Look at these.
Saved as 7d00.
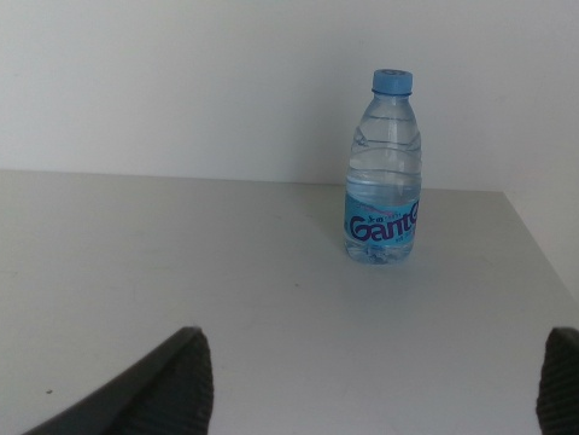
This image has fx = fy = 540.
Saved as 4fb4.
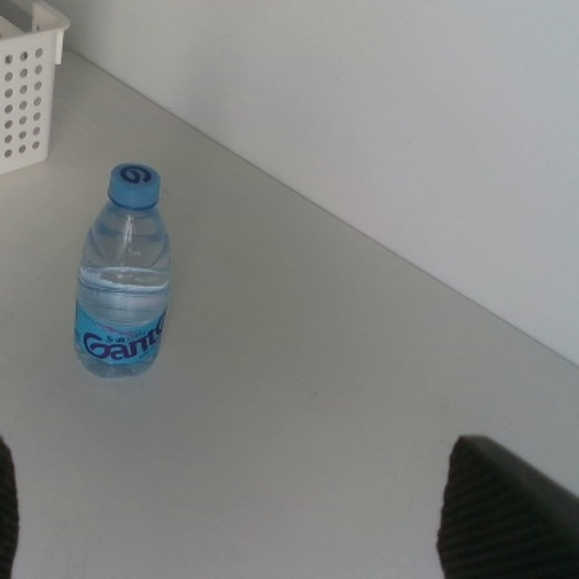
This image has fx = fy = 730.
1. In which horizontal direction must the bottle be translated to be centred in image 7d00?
left
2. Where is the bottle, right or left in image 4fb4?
left
